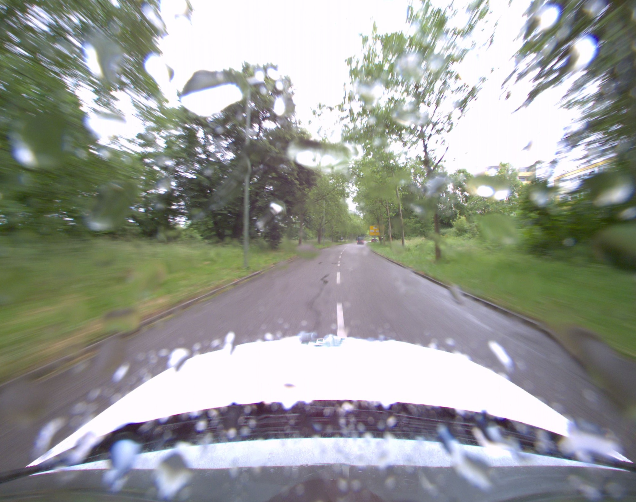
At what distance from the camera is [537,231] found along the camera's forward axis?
1344 centimetres

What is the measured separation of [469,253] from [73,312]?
14621 millimetres

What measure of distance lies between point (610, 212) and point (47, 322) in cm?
1675

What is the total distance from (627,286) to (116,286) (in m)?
11.0

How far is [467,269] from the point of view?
33.9 ft

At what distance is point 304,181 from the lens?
28.0 meters

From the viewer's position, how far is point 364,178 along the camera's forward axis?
82.4 ft

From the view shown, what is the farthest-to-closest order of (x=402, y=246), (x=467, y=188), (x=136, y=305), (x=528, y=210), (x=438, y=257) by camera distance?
1. (x=467, y=188)
2. (x=402, y=246)
3. (x=438, y=257)
4. (x=528, y=210)
5. (x=136, y=305)

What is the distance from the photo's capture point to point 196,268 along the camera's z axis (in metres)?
10.8

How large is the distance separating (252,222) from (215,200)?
7.71 metres

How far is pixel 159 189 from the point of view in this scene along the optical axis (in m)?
23.9

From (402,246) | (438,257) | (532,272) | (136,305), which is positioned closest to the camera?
(136,305)

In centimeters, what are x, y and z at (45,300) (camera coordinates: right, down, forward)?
(-523, 92, 522)

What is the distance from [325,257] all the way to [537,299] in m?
14.8

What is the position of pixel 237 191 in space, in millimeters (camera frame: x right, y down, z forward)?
(-6273, -4607, 20694)

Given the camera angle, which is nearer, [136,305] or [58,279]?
[136,305]

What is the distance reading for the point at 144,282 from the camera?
7478 mm

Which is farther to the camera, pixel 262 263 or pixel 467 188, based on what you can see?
pixel 467 188

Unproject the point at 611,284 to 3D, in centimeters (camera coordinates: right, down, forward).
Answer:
(675, 76, 620)

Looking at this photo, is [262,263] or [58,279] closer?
[58,279]

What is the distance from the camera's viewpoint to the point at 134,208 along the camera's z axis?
102ft

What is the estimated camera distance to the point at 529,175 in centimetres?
1155

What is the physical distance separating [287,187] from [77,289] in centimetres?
1715
